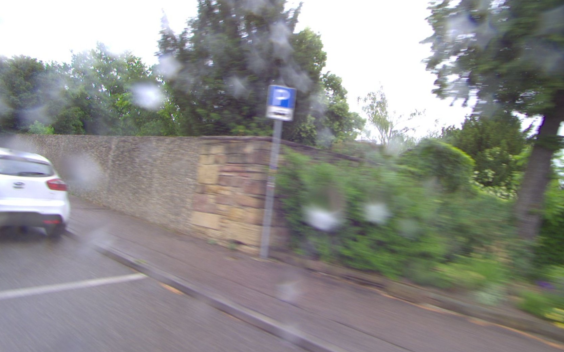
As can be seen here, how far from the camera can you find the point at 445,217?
6.14 meters

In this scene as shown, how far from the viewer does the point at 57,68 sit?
33714 mm

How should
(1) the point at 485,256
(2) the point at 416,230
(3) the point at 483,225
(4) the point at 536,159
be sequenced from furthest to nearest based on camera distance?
(4) the point at 536,159 → (3) the point at 483,225 → (1) the point at 485,256 → (2) the point at 416,230

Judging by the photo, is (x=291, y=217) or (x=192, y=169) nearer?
(x=291, y=217)

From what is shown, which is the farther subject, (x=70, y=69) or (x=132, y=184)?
(x=70, y=69)

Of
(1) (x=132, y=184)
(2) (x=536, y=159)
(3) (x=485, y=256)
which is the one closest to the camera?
(3) (x=485, y=256)

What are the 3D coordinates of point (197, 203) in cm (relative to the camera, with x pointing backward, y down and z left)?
(-750, 60, 188)

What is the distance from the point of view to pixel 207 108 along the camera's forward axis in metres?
9.33

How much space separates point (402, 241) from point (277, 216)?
2.37m

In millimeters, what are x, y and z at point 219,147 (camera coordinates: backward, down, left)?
(-7226, -584, 1328)

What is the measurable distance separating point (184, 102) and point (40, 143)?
10711mm

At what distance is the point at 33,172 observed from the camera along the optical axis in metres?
5.97

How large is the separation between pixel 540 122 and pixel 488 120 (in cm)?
151

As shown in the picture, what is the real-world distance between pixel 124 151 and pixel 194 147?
375 cm

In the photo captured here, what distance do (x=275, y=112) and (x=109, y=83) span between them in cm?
3800

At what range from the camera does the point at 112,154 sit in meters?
11.0

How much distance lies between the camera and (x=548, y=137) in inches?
278

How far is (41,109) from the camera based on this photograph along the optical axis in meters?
21.0

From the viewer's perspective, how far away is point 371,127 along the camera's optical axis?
4337 centimetres

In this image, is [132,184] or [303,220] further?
[132,184]

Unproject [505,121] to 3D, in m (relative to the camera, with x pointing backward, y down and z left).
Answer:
(-7.12, -1.13, -4.84)

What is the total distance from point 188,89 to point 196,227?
174 inches

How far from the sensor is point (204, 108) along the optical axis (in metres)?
9.67
